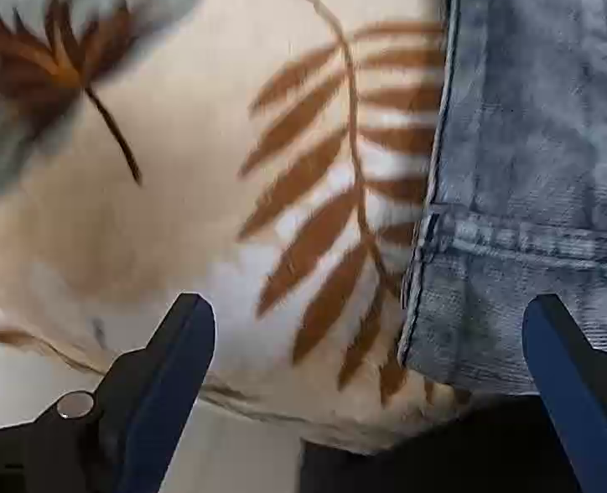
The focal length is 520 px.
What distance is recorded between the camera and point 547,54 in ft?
0.526

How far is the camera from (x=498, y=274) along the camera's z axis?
145 mm

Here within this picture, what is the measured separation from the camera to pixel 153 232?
0.175 m

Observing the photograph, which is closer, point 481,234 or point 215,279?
point 481,234

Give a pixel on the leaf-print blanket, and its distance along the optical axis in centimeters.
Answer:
(99,60), 18.5 centimeters

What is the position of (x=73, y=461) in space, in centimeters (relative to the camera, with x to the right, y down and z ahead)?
(-3.6, 3.4, 6.9)

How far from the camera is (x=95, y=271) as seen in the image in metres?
0.172

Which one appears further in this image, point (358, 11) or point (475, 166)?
point (358, 11)

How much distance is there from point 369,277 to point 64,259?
0.109 m

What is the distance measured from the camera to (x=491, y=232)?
0.482 ft

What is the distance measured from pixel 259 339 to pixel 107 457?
0.100 m

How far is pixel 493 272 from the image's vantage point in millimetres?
145

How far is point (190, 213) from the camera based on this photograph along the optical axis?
0.176 metres

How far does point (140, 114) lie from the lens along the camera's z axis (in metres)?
0.181

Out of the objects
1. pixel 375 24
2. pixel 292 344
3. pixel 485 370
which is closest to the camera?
pixel 485 370

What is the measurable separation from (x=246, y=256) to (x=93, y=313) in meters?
0.059

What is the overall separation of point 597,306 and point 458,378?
4.9 centimetres

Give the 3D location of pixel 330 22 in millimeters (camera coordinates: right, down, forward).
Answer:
(10, -91, 195)
